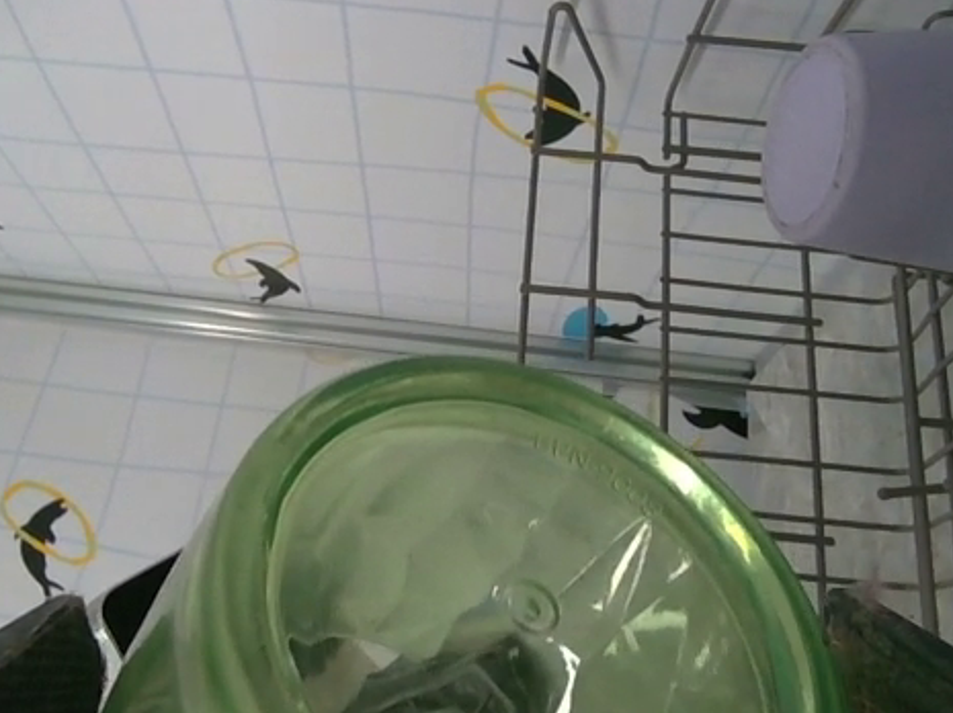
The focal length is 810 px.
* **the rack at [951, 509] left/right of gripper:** right
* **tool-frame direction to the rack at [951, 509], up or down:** down
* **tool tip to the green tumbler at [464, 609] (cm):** 0.9
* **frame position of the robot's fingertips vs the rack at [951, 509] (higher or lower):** lower
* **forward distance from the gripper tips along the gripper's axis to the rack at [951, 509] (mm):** 261
